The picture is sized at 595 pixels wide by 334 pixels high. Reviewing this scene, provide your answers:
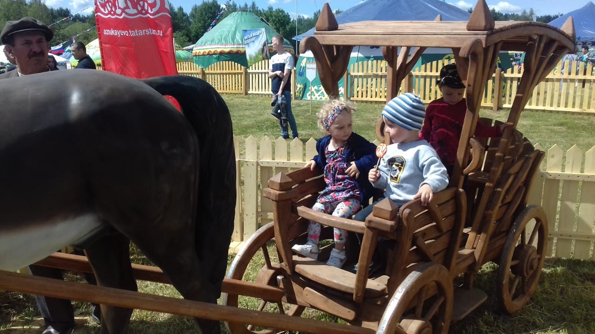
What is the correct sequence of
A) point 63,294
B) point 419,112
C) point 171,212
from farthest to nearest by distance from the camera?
1. point 419,112
2. point 171,212
3. point 63,294

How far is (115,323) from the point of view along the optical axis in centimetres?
221

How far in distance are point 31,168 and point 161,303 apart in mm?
624

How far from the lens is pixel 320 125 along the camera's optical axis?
2.98 meters

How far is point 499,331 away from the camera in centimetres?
289

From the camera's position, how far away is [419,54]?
3.46 m

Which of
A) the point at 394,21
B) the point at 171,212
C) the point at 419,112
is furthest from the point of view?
the point at 394,21

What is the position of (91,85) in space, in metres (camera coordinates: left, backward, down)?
(0.72, -1.57, -0.29)

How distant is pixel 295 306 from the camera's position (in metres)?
2.96

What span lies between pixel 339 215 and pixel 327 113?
0.65 m

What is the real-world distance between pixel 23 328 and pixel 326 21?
2872 millimetres

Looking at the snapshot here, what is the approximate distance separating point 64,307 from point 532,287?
3157 mm

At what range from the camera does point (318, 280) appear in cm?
242

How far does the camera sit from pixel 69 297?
144cm

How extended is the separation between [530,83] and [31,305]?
373 centimetres

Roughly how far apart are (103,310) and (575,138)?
9242 mm

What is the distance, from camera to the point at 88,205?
1562 millimetres

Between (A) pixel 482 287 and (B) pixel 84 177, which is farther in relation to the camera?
(A) pixel 482 287

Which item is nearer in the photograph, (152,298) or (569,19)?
(152,298)

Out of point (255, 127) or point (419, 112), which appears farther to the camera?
point (255, 127)

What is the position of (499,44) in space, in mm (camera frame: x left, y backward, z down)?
(-1050, -2352, -638)

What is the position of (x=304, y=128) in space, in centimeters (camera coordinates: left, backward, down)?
(-16, -1014, -86)

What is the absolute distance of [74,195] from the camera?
59.6 inches
